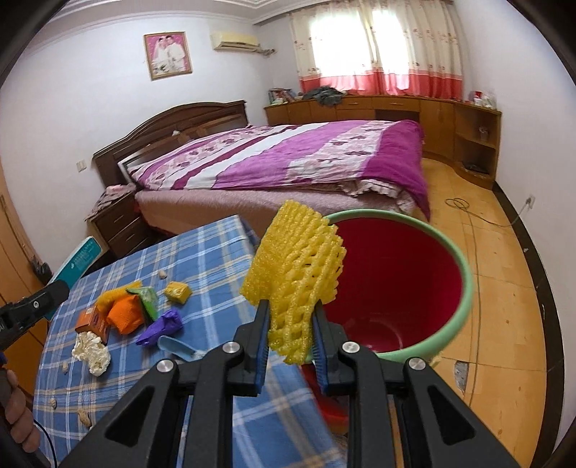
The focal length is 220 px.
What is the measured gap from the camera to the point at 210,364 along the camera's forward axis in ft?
0.213

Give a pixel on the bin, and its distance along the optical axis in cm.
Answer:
(450, 252), 23.6 cm

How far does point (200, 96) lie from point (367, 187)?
2.545 meters

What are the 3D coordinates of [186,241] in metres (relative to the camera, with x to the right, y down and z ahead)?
(-0.222, -0.020, 0.445)

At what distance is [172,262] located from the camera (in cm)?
38.9

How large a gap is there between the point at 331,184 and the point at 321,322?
0.659 m

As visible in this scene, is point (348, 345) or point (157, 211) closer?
point (348, 345)

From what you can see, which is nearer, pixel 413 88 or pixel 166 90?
pixel 166 90

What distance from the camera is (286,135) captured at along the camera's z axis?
1.690 meters

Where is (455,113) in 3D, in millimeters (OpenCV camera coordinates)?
(1780, -1457, 1496)

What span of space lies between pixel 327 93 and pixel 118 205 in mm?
2788

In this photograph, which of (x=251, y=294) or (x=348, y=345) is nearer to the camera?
(x=348, y=345)

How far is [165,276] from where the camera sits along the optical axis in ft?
1.161

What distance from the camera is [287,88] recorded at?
9.614 ft

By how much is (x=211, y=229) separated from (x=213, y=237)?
0.041 m

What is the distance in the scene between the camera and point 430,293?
0.956 ft

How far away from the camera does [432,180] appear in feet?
5.583

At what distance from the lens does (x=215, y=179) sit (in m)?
1.028
